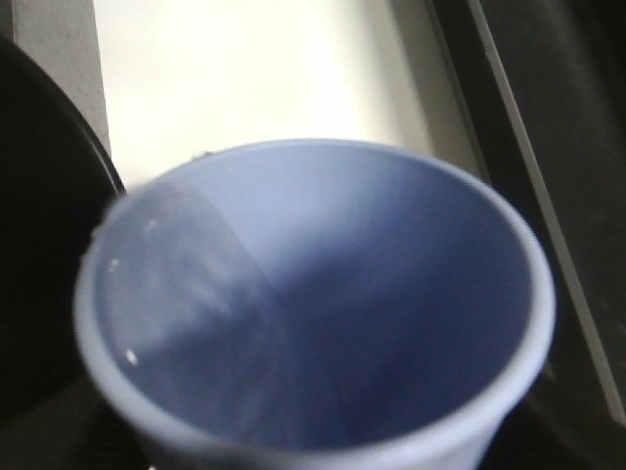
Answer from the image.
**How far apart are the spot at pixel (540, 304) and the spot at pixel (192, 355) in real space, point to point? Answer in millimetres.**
75

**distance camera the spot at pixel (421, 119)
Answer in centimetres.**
38.0

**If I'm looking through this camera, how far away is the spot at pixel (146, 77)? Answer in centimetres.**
44.0

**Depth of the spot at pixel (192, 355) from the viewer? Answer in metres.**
0.110

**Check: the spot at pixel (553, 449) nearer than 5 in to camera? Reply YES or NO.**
YES

